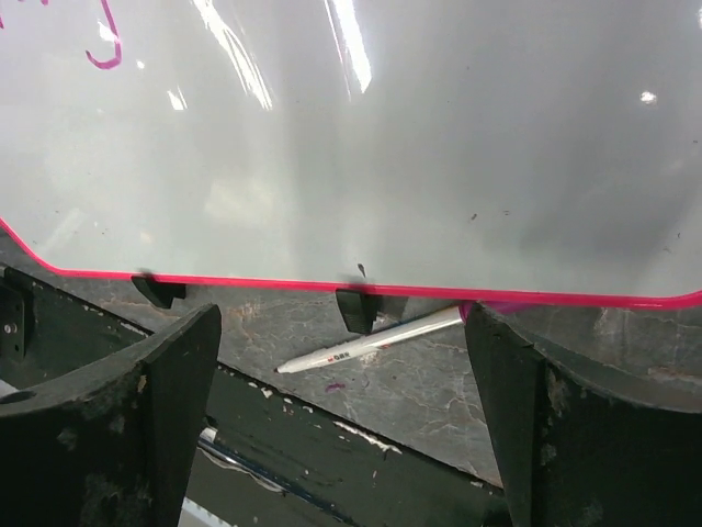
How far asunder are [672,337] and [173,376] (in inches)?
7.81

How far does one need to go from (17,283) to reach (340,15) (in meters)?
0.419

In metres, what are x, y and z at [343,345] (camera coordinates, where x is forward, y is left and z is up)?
(0.245, 0.003, -0.046)

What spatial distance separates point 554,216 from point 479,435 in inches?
5.14

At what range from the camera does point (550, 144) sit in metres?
0.135

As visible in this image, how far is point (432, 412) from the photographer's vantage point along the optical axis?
23.5 centimetres

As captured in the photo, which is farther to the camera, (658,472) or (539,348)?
(539,348)

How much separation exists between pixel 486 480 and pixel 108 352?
30.2 centimetres

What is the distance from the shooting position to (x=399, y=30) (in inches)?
5.11

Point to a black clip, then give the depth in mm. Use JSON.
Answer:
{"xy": [353, 307], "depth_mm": 211}

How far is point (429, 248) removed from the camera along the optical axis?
0.591 ft

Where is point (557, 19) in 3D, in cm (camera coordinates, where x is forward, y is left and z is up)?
(11.4, -5.6, 6.6)

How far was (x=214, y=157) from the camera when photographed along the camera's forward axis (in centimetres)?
18.8

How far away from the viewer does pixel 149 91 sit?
17.6 cm

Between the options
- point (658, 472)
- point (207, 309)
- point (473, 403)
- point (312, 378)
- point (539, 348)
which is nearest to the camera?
point (658, 472)

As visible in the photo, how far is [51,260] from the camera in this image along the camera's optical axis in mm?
304

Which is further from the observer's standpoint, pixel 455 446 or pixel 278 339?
pixel 278 339

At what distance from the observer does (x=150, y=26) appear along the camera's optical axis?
15.6 centimetres

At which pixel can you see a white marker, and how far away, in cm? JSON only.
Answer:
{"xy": [373, 343], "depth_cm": 23.6}
